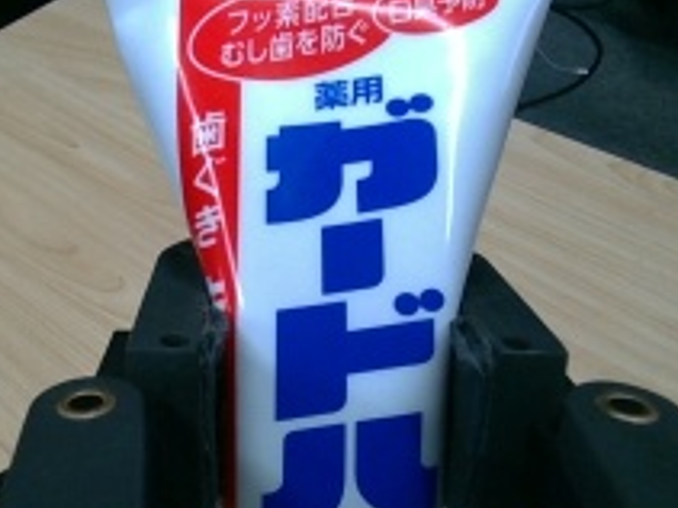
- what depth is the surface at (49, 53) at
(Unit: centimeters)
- I'd say 51.2 cm.
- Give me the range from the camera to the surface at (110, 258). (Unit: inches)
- It's roughly 14.5 in from the lens.
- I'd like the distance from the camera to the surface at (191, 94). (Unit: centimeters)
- It's roughly 8.0 cm from the lens.
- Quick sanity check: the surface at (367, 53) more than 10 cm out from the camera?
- no
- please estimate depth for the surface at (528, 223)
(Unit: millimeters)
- The surface at (528, 223) sits about 380 mm away.
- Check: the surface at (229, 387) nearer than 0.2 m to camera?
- yes
